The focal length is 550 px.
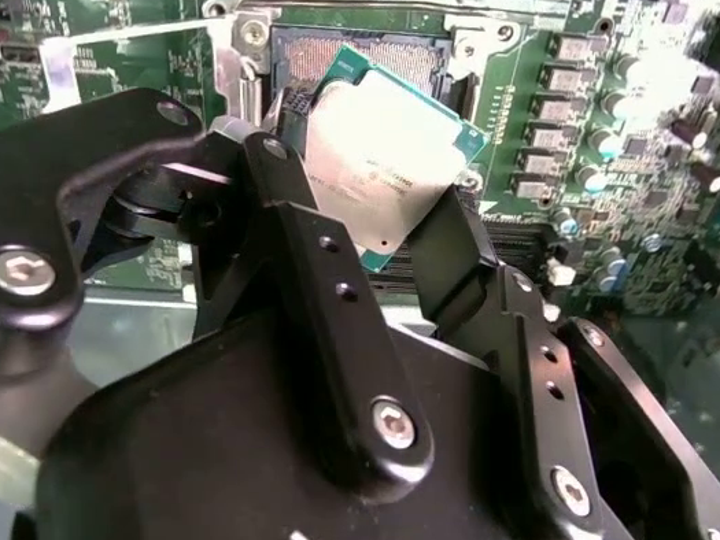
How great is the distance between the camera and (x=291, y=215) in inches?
3.65

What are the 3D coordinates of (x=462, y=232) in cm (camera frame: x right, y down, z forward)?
(2.7, -1.0, 14.4)

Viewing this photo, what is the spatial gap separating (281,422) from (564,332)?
0.274ft

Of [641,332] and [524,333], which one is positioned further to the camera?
[641,332]

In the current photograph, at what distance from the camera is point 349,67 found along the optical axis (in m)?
0.136

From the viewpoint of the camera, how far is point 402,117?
0.143m

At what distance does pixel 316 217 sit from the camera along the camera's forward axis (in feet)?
0.317

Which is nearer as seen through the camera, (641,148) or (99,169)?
(99,169)

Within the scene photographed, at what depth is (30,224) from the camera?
0.066 meters

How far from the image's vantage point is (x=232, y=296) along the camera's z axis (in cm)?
9.9

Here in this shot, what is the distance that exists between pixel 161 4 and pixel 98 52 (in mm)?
29

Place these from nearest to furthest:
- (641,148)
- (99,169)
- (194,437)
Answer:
(194,437), (99,169), (641,148)

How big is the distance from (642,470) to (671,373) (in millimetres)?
143

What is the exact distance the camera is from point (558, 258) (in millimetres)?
220

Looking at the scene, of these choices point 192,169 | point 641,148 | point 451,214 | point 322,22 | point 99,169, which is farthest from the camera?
point 641,148

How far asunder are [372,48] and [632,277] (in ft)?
0.515

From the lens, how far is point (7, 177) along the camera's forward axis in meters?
0.070

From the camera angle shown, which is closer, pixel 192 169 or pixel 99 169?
pixel 99 169

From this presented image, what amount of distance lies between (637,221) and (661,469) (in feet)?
0.501

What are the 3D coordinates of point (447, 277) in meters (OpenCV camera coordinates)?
(0.023, 0.002, 0.143)

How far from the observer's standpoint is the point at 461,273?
13.8cm

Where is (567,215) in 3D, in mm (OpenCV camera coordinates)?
(82, -22, 221)

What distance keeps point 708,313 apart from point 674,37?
4.84 inches
